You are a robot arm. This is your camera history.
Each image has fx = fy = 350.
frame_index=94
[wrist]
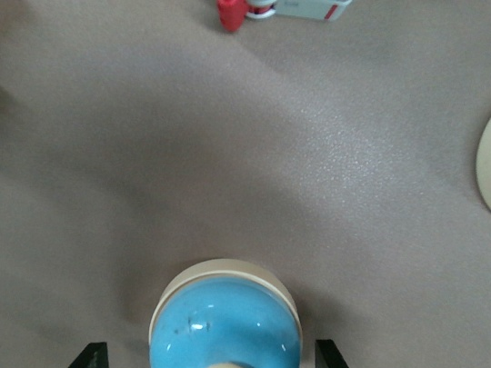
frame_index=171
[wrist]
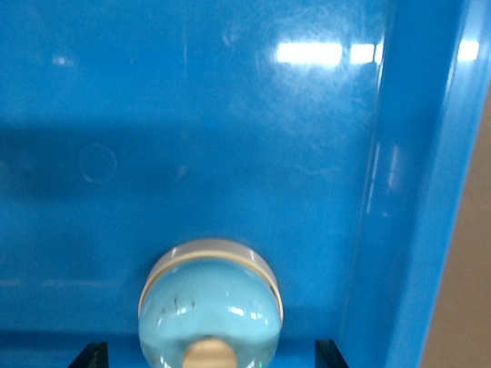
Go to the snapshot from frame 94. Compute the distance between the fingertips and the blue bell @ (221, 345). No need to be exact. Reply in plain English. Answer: Close to 5 cm.
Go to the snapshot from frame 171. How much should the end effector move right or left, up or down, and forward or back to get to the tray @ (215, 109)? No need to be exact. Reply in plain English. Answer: That's 0 cm to the right, 11 cm up and 1 cm back.
